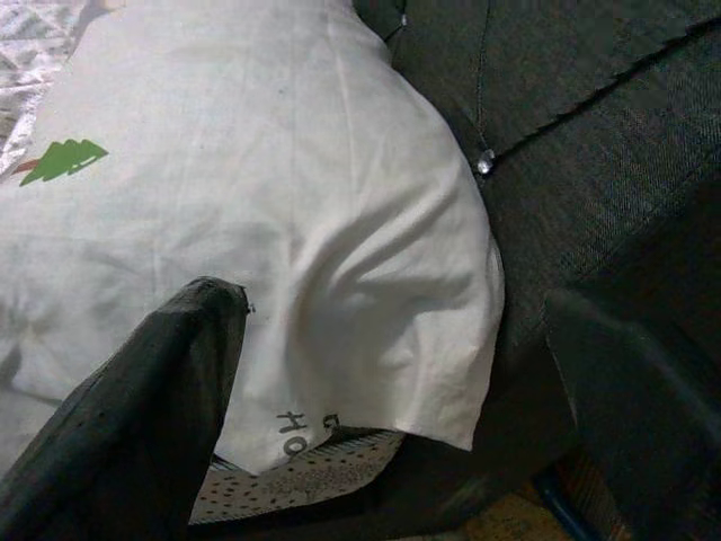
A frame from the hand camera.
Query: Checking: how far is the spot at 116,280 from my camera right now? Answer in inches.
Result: 9.9 in
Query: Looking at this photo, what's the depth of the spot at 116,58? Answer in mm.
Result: 345 mm
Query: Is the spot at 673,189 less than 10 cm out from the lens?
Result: no
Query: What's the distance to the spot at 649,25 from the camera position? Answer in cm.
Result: 22.1 cm
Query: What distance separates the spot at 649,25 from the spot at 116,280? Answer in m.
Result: 0.300 m
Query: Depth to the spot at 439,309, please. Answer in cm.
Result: 28.8 cm
